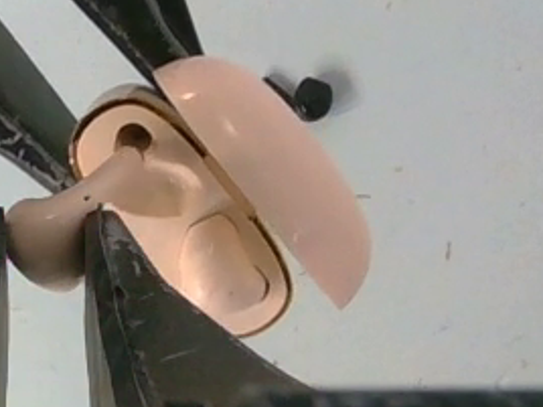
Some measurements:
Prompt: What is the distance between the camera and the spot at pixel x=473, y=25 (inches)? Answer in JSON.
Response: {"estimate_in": 14}

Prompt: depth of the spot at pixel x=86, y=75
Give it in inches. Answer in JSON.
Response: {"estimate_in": 15}

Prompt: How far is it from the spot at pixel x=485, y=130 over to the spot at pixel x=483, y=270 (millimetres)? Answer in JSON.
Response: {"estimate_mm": 54}

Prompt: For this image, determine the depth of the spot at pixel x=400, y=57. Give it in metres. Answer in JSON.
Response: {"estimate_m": 0.36}

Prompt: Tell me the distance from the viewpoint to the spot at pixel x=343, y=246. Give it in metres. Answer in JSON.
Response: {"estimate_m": 0.15}

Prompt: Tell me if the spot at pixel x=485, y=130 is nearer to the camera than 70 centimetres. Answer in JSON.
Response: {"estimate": true}

